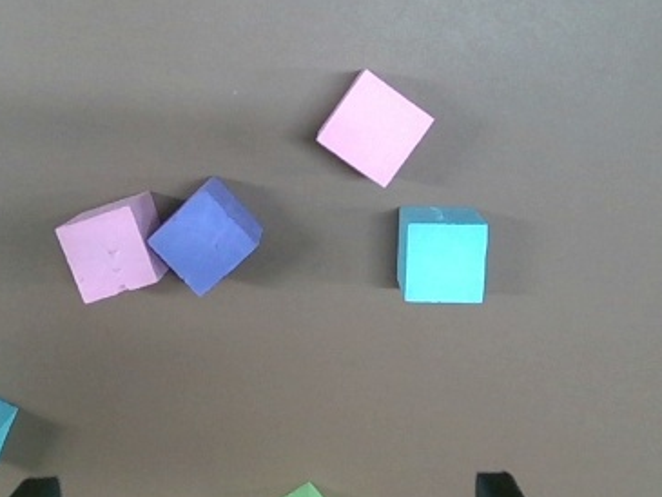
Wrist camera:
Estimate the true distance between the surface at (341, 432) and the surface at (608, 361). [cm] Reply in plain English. ~23.6 cm
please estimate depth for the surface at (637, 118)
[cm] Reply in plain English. The surface at (637, 118) sits about 54.6 cm away.
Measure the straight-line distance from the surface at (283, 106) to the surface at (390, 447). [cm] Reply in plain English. About 31.1 cm apart.
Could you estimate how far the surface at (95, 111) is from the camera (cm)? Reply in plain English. Approximately 54.5 cm.
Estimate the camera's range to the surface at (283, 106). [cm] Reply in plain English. Its depth is about 54.4 cm.
